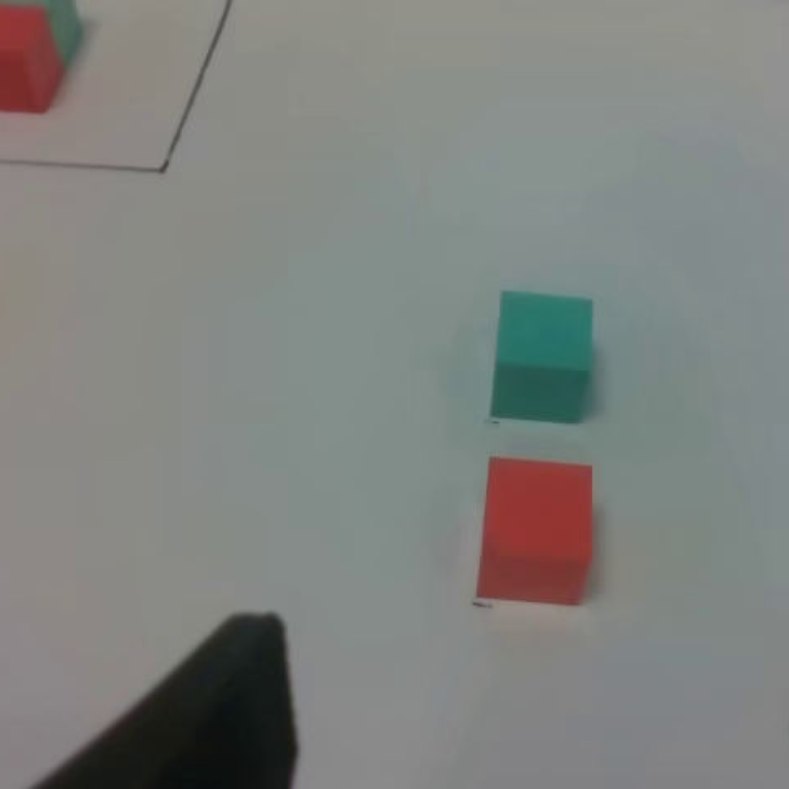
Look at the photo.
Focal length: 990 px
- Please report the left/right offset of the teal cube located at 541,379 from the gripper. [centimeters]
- Right by 1.6 centimeters.
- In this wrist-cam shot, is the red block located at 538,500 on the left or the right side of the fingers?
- Right.
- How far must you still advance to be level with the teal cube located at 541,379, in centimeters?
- 29.3 centimeters.
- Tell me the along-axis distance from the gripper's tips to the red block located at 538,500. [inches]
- 9.1 inches.
